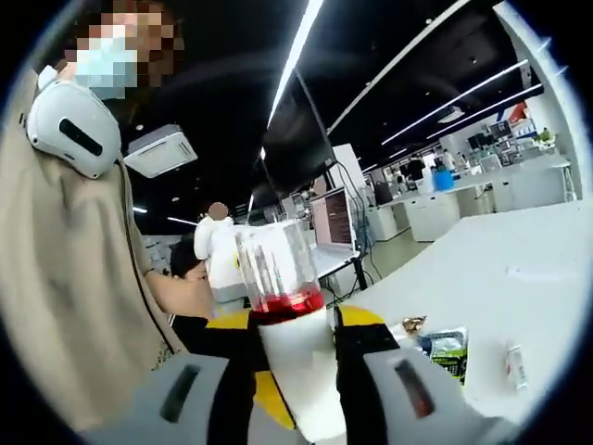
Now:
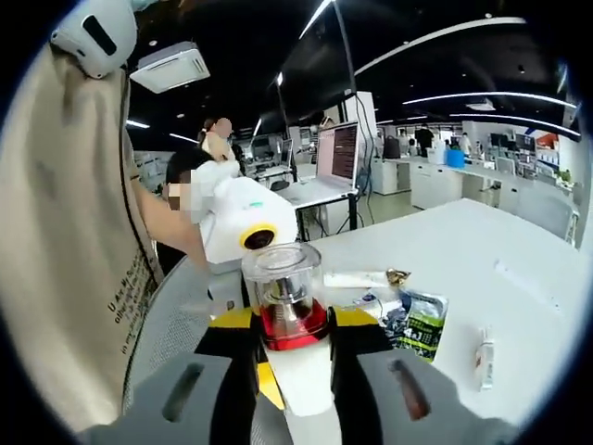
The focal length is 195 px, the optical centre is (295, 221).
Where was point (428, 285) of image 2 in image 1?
[445, 321]
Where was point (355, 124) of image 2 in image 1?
[342, 189]
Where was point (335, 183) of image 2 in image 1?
[336, 250]
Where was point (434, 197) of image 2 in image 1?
[434, 227]
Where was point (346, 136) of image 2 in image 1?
[336, 203]
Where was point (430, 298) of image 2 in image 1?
[449, 333]
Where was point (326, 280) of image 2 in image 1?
hidden
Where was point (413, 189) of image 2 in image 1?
[413, 226]
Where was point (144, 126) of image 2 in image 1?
[141, 211]
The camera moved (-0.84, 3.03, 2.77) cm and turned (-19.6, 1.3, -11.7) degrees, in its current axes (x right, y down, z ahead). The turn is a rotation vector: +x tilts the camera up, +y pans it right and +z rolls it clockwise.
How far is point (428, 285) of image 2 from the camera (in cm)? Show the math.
Same point in image 1: (445, 321)
Lens distortion: too large to triangulate
Estimated depth: about 33.5 cm
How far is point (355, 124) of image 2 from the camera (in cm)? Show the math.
Same point in image 1: (342, 189)
Lens distortion: too large to triangulate
Estimated depth: about 56.4 cm
